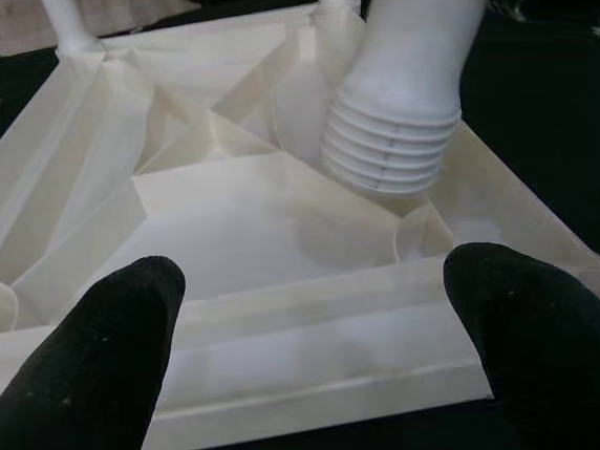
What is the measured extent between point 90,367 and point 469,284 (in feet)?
0.236

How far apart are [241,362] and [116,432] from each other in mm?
105

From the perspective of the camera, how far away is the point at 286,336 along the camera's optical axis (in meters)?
0.174

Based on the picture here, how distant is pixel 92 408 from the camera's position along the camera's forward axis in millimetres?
60

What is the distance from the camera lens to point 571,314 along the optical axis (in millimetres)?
67

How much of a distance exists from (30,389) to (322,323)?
12.9 cm

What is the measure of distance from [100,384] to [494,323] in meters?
0.068

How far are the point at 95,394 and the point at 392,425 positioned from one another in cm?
12.6

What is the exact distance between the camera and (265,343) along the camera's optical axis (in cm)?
17.2

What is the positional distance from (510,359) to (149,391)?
6.3 centimetres

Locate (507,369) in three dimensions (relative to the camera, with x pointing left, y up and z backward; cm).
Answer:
(-3.6, -2.5, -7.6)

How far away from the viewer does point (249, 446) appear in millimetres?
157

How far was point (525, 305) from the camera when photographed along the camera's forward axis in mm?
74

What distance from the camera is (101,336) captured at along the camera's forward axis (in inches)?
2.59

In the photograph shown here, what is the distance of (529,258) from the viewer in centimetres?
8.3

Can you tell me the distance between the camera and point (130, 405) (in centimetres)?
6.8

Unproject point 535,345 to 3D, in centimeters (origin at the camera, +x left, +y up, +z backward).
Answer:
(-3.8, -2.0, -7.0)

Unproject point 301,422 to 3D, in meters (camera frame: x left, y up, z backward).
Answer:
(-0.001, -0.072, -0.157)
